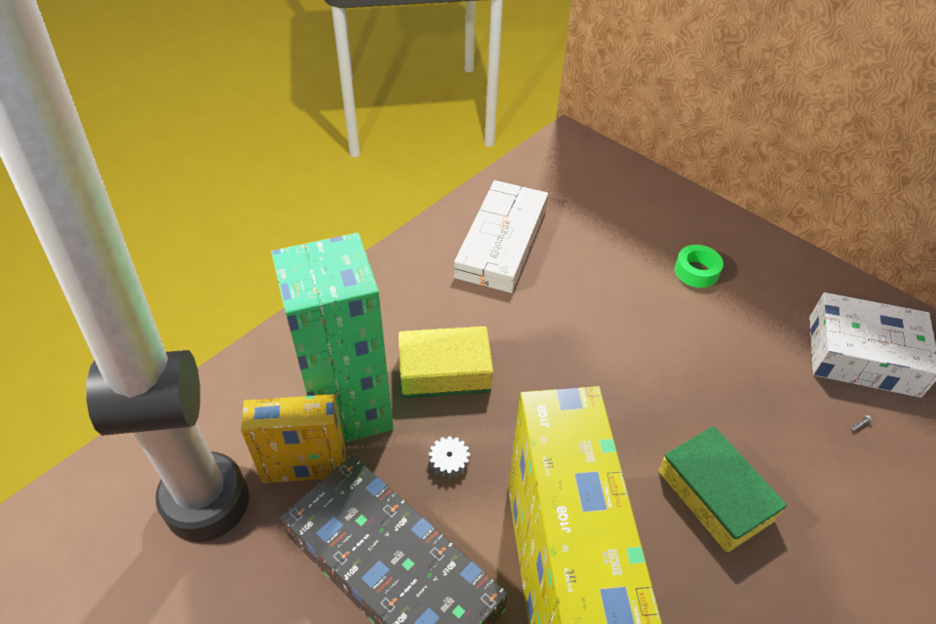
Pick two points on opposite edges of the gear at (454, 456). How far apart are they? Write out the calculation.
Physical size ~ 3.7 cm
Endpoints: (430, 460), (469, 455)
Apparent size = sqrt((469 - 430)**2 + (460 - 455)**2) = 39 px
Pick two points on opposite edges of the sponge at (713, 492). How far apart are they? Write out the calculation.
Physical size ~ 6.7 cm
Endpoints: (692, 510), (749, 463)
Apparent size = sqrt((749 - 692)**2 + (510 - 463)**2) = 74 px
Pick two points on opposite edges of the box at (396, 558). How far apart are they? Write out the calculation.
Physical size ~ 8.4 cm
Endpoints: (356, 605), (428, 523)
Apparent size = sqrt((428 - 356)**2 + (605 - 523)**2) = 109 px
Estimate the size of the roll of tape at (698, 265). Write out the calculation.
Physical size ~ 4.9 cm
Endpoints: (677, 259), (720, 273)
Apparent size = sqrt((720 - 677)**2 + (273 - 259)**2) = 45 px
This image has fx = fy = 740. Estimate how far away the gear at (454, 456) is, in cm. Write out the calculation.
Depth = focal length * physical size / apparent size = 740 * 3.7 / 39 = 70.2 cm
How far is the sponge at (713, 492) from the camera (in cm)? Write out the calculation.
Depth = focal length * physical size / apparent size = 740 * 6.7 / 74 = 67.0 cm
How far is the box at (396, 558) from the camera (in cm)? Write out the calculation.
Depth = focal length * physical size / apparent size = 740 * 8.4 / 109 = 57.0 cm
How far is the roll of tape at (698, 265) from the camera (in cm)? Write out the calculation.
Depth = focal length * physical size / apparent size = 740 * 4.9 / 45 = 80.6 cm
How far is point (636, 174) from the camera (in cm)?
98.1
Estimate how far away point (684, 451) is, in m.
0.676
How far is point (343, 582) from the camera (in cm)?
59.1
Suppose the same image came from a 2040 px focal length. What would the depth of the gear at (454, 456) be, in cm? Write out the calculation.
Depth = focal length * physical size / apparent size = 2040 * 3.7 / 39 = 193.5 cm
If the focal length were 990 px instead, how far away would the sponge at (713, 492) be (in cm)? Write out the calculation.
Depth = focal length * physical size / apparent size = 990 * 6.7 / 74 = 89.6 cm
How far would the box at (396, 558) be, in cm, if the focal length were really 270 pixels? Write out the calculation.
Depth = focal length * physical size / apparent size = 270 * 8.4 / 109 = 20.8 cm
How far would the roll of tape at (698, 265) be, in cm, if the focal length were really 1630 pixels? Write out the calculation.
Depth = focal length * physical size / apparent size = 1630 * 4.9 / 45 = 177.5 cm
